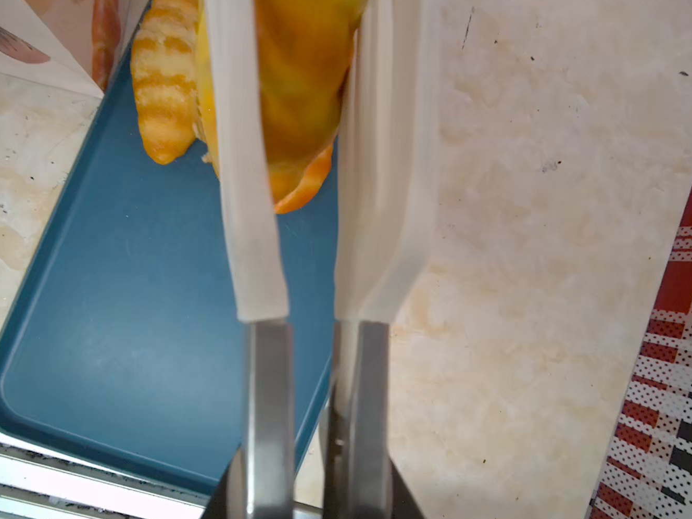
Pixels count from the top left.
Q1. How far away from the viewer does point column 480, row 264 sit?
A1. 39.0cm

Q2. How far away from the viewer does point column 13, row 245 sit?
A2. 25.3cm

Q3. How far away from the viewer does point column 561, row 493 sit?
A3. 43.2cm

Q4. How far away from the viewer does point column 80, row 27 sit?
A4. 20.8cm

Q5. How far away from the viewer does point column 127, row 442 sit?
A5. 28.1cm

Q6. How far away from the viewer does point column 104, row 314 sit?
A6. 27.2cm

